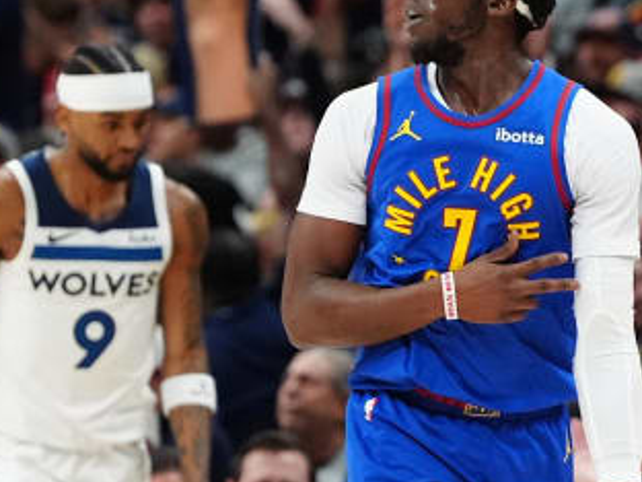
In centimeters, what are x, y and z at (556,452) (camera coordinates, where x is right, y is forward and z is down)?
(53, 1085, 47)

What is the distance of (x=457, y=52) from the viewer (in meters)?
10.7

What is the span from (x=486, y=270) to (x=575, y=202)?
0.53 meters

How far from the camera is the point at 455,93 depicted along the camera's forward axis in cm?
1069

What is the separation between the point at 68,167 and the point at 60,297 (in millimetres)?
389

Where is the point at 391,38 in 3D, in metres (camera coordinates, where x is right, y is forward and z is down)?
(0.40, 27.18, -1.14)

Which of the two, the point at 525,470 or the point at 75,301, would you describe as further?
the point at 75,301

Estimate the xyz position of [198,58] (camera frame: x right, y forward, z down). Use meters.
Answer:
(-0.66, 26.07, -0.98)

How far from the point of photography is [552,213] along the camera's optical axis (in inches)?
416

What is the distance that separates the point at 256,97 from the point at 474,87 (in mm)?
14725

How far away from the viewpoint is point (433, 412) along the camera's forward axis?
1062 centimetres

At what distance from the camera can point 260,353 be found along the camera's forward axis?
21.1 meters

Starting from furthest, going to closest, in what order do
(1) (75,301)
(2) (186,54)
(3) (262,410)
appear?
(2) (186,54) > (3) (262,410) > (1) (75,301)

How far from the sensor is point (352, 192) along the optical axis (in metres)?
10.7

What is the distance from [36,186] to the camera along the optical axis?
45.3 ft

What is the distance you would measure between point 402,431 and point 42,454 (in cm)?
333

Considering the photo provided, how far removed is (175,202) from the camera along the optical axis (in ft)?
46.6

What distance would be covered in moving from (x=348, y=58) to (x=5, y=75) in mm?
2827

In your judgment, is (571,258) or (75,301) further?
(75,301)

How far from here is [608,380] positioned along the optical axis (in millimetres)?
10414

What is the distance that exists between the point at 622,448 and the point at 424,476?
460 mm

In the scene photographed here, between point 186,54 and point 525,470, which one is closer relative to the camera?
point 525,470

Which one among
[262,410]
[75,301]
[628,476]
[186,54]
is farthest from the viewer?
[186,54]
